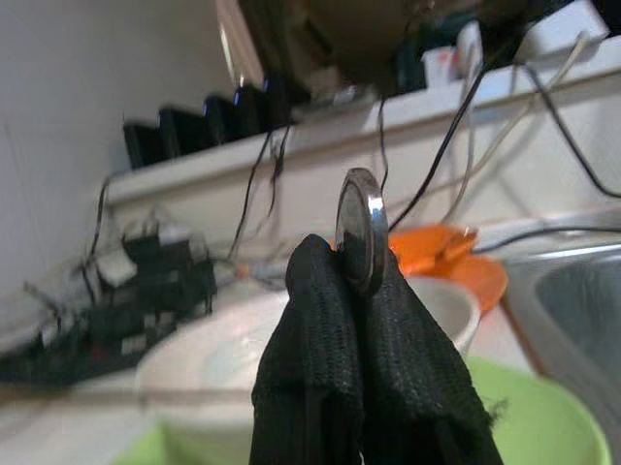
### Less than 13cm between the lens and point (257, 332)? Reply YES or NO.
NO

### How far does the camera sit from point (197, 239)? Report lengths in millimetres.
Approximately 626mm.

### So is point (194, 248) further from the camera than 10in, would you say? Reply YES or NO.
YES

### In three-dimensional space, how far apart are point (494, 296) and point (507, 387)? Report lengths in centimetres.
About 15.7cm.

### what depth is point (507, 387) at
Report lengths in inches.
Its depth is about 8.1in.

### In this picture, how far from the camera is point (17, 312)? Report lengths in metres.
Maybe 0.541m.

